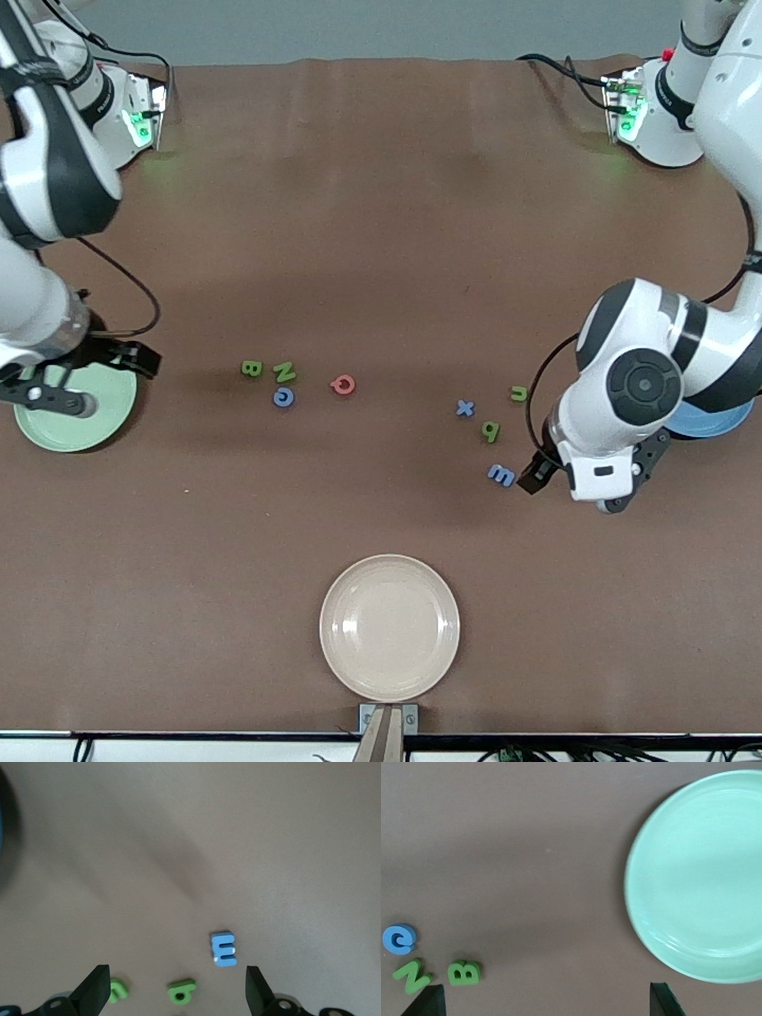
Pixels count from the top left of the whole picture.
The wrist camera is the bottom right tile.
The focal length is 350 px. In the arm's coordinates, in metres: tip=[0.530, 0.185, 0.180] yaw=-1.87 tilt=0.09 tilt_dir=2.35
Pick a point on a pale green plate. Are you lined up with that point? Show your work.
Pale green plate: pixel (740, 876)
Going straight down, the gripper lands at: (565, 887)
Error right in the image ≈ 0.168 m
Error up in the image ≈ 0.011 m
Image right, in the arm's axes = (cos(yaw), sin(yaw)) = (cos(-1.87), sin(-1.87)) = (-0.295, -0.956)
Image up, in the arm's axes = (-sin(yaw), cos(yaw)) = (0.956, -0.295)
Move = error right × image right + error up × image up = 0.168 × (-0.295, -0.956) + 0.011 × (0.956, -0.295) = (-0.039, -0.164) m
New position = tip + move = (0.530, 0.185) + (-0.039, -0.164) = (0.491, 0.021) m
Length of the move = √((-0.039)² + (-0.164)²) = 0.169 m
Lined up (within 0.02 m)? 0.169 ≥ 0.02, so no
